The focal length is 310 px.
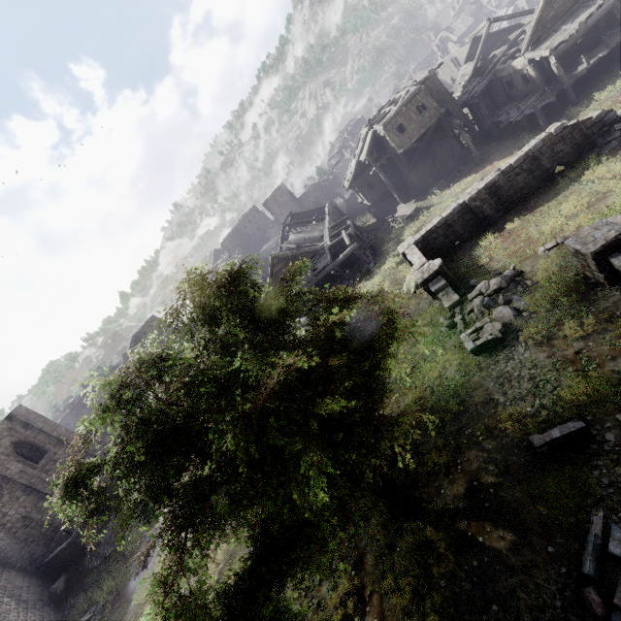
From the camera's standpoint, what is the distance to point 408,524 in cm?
971

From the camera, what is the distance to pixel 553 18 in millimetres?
23812

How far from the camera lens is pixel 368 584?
929cm

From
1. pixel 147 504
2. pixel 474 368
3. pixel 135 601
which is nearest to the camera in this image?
pixel 147 504

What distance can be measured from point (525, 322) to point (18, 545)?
3737 centimetres

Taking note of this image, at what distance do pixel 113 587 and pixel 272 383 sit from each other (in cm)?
2429

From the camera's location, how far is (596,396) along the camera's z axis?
877 cm

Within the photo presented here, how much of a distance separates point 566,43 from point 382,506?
108ft

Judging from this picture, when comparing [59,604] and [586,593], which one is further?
[59,604]

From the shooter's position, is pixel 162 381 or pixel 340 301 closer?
pixel 162 381

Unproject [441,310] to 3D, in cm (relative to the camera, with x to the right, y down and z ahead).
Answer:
(711, 3, 1691)

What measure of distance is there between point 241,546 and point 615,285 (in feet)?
57.7

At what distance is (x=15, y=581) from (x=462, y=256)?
1451 inches

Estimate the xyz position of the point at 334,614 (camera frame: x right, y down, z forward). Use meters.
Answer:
(0.72, 9.20, 9.39)

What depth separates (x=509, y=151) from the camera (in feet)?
86.4

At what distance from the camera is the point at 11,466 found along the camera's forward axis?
1045 inches

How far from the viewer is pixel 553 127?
17531 millimetres

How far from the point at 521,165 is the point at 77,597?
3943 cm

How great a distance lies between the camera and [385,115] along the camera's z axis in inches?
1208

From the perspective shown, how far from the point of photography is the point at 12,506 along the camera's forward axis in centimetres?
2516

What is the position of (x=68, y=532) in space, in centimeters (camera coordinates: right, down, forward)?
(-2064, 1890, 2647)

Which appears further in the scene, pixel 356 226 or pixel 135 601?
pixel 356 226

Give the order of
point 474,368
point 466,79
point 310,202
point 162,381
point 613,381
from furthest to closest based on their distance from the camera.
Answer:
point 310,202, point 466,79, point 474,368, point 613,381, point 162,381
